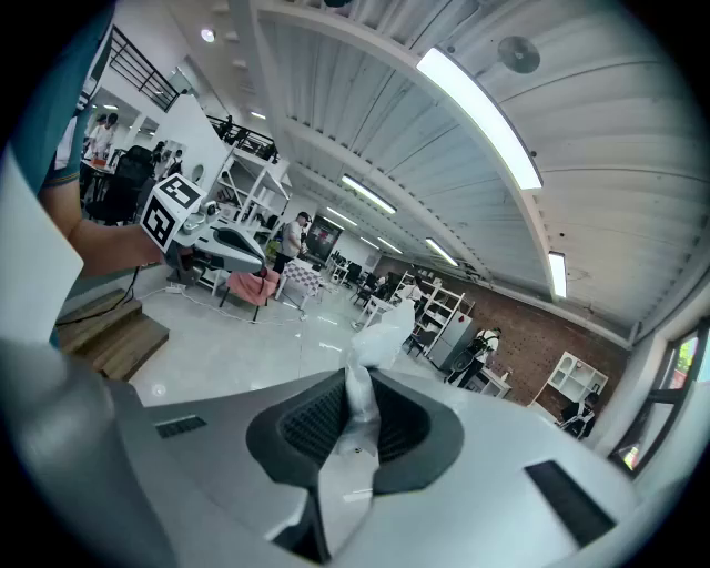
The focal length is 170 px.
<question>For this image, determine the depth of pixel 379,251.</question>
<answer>Roughly 950.3 cm.</answer>
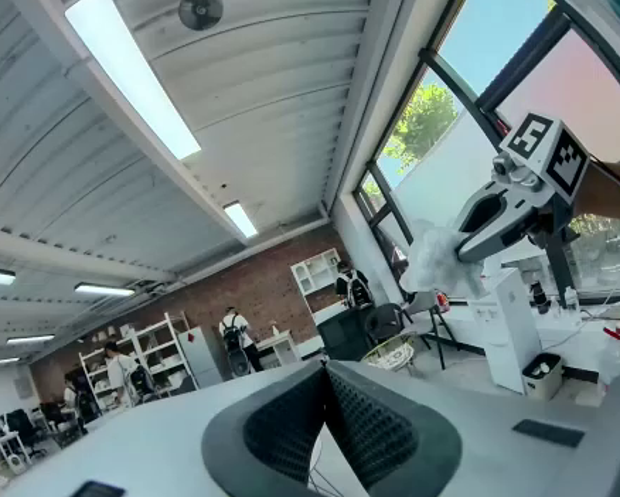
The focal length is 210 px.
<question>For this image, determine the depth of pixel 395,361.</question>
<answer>Roughly 241.8 cm.</answer>
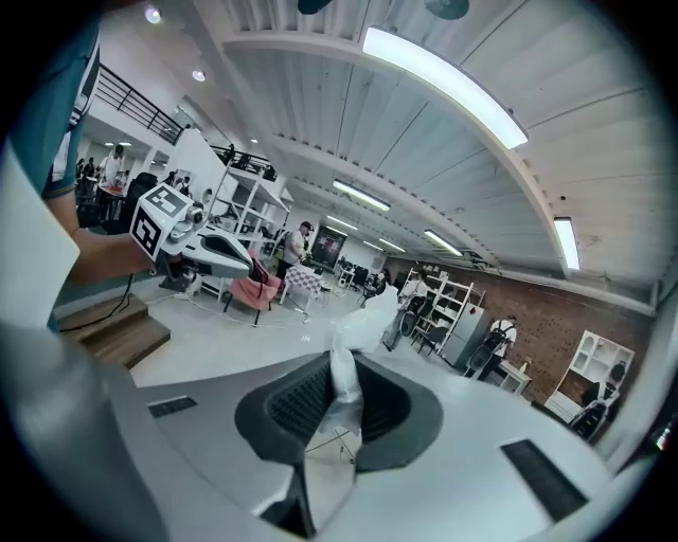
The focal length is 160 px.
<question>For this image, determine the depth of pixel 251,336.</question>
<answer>Roughly 271.4 cm.</answer>
